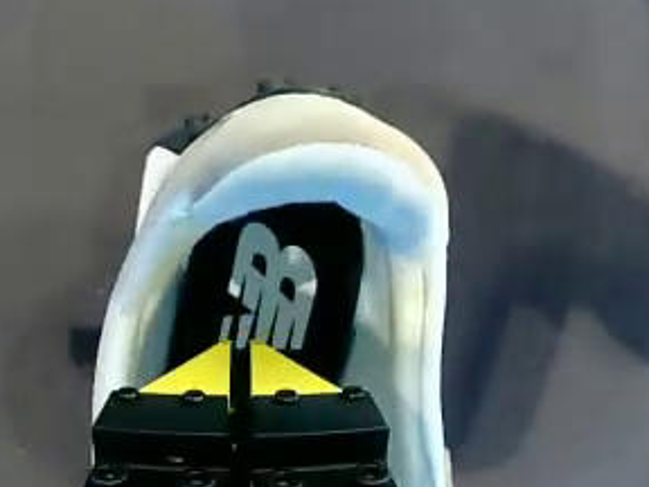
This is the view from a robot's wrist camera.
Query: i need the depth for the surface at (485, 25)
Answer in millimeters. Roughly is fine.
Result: 219 millimetres
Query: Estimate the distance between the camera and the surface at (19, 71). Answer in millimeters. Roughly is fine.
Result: 160 millimetres
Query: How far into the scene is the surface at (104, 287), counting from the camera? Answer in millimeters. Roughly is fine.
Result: 177 millimetres
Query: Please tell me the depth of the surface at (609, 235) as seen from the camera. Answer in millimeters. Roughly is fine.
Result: 249 millimetres
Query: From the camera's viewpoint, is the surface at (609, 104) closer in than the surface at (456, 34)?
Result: no
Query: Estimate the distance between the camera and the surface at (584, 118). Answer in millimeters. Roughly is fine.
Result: 240 millimetres
